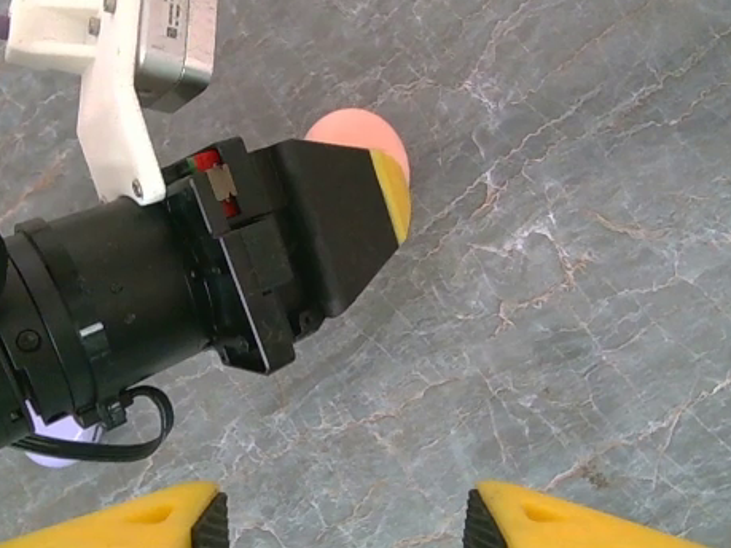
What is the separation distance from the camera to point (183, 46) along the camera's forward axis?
0.602ft

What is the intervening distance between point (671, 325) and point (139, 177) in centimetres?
20.1

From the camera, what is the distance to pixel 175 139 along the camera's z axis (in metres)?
0.326

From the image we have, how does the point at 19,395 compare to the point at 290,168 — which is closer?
the point at 19,395

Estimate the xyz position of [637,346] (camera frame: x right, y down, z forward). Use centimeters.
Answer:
(10.7, 2.8, 24.7)

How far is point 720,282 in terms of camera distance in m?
0.241

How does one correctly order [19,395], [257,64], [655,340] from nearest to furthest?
[19,395], [655,340], [257,64]

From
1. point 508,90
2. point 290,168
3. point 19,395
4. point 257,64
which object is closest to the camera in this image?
point 19,395

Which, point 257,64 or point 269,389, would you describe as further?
point 257,64

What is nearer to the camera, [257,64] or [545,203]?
[545,203]

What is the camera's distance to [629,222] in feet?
0.832

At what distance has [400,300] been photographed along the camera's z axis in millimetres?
278

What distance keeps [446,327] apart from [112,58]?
16.6 centimetres

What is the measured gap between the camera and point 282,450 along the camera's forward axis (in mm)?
286

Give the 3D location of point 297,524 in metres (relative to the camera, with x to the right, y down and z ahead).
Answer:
(-0.031, 0.113, 0.280)

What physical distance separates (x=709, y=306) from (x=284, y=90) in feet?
0.697

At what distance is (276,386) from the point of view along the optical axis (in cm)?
29.1

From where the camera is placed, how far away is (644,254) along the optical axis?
250mm

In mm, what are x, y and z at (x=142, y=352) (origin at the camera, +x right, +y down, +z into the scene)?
(-65, 23, 178)

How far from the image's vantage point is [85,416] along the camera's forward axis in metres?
0.178

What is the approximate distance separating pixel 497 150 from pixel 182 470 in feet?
0.695

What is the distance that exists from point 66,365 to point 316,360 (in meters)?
0.137
